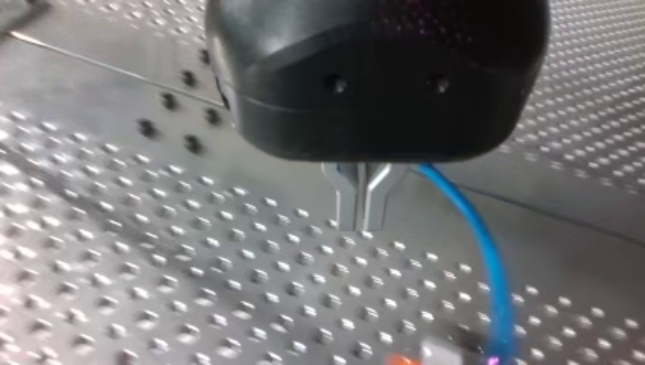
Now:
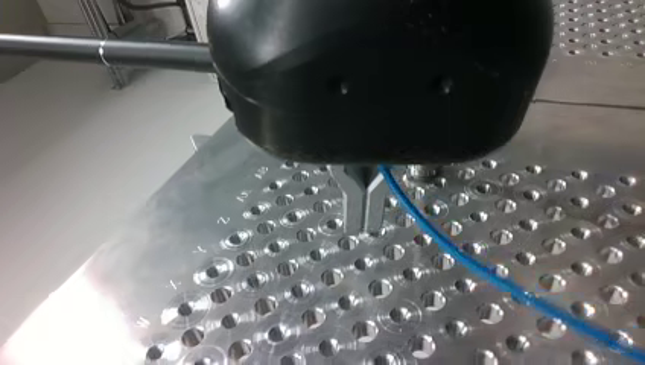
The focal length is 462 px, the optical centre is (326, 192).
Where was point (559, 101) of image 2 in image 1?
[101, 65]
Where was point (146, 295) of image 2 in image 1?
out of view
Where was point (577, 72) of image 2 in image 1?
[143, 43]
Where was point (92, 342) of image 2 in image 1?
out of view
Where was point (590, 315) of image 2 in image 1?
out of view
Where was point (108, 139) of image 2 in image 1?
out of view
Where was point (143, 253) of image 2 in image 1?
out of view
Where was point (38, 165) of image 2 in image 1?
out of view
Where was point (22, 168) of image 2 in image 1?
out of view
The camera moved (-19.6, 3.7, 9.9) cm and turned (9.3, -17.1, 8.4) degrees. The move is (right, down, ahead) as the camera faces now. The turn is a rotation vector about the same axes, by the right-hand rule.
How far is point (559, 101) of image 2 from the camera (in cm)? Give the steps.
Same point in image 1: (101, 65)
Lens distortion: small
Corrected for the turn = (101, 65) rotated by (-9.3, 17.1, -8.4) degrees = (248, 172)
Shift in x = 248 - 559 = -311 px
Pixels from centre = 248 - 326 = -78 px
Depth = (focal length * move right - pixels from centre * move ahead) / shift = (462 * (-19.6) - (-78) * 9.9) / (-311) = (-9055.2 - (-772.2)) / (-311) = -8283 / (-311) = 26.6 cm
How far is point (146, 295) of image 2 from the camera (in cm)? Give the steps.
Same point in image 1: out of view, so can't triangulate
Depth ~ 19.1 cm
